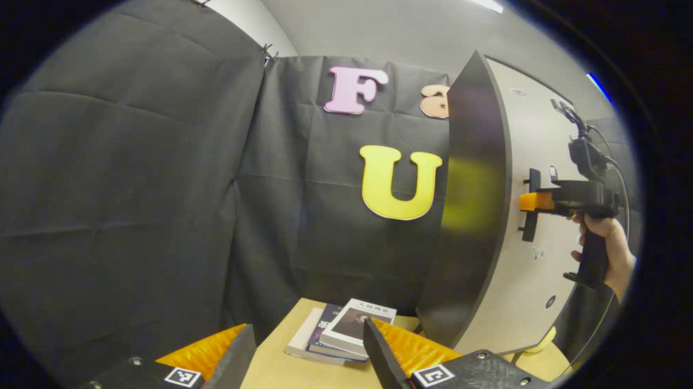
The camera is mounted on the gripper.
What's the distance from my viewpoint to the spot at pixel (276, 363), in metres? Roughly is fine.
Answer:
0.41 m or so.
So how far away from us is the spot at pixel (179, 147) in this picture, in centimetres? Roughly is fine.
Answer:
Roughly 59 cm from the viewpoint.
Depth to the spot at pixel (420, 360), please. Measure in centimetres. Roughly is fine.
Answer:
It's 8 cm away.
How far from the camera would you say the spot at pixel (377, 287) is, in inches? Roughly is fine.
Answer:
Approximately 35 in.
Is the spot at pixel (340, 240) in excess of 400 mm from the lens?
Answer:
yes
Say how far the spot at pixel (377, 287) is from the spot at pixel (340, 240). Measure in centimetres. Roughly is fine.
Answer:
Around 29 cm, point to point.
